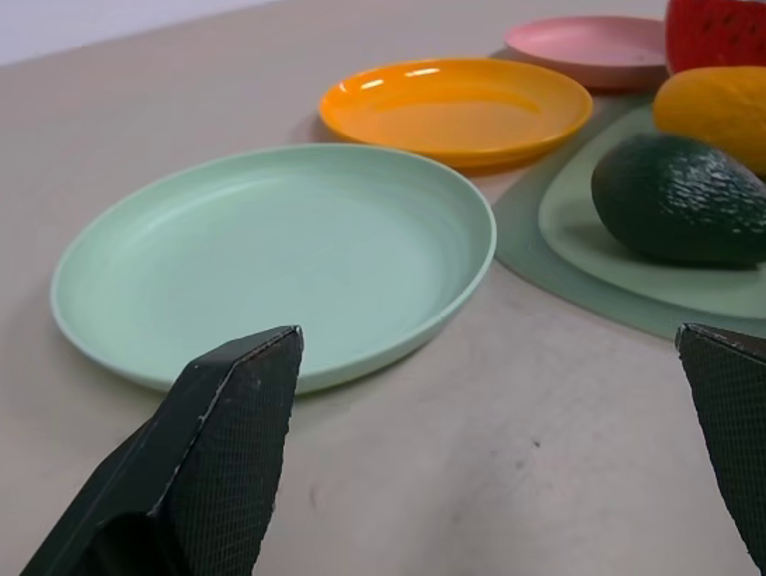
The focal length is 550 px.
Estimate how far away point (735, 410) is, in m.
0.08
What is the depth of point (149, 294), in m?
0.24
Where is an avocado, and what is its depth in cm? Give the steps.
Location: (672, 195)
Opposite edges: (687, 263), (702, 142)
Apparent span = sqrt((702 - 687)^2 + (263 - 142)^2) = 122 px
Real span ≈ 5.3 cm
Distance = focal length * real span / apparent span = 550 * 5.3 / 122 = 23.9 cm
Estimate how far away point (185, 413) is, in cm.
6.7
